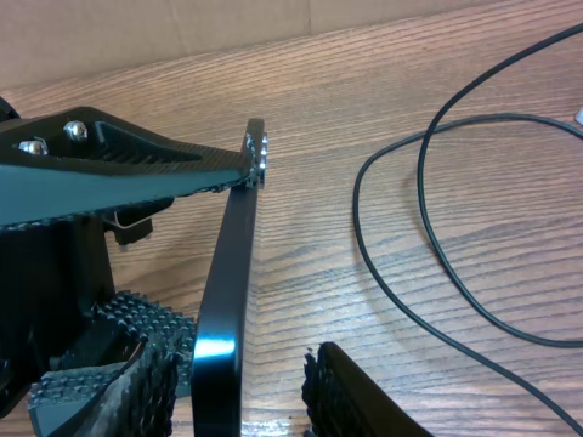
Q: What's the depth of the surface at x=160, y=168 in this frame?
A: 10.7 cm
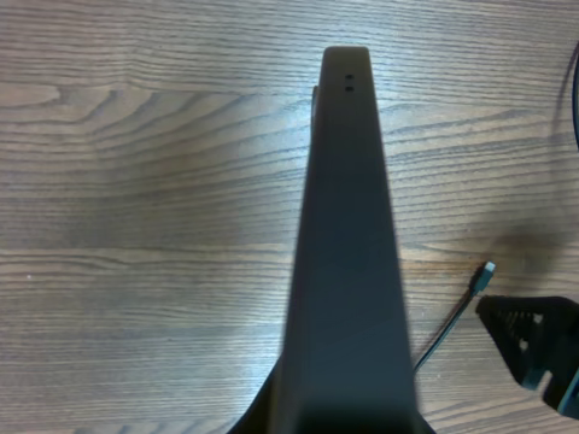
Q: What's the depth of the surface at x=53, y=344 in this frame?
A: 33.4 cm
